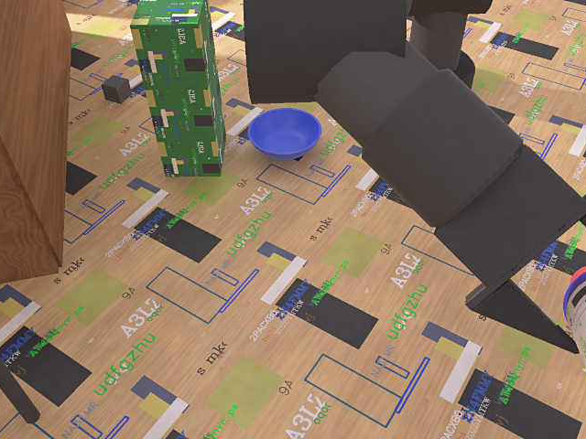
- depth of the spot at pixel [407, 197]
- 35.5 cm
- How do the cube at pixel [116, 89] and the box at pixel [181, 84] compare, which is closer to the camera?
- the box
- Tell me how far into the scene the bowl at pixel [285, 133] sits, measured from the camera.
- 73.0 cm
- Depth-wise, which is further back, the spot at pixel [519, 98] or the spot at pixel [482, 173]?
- the spot at pixel [519, 98]
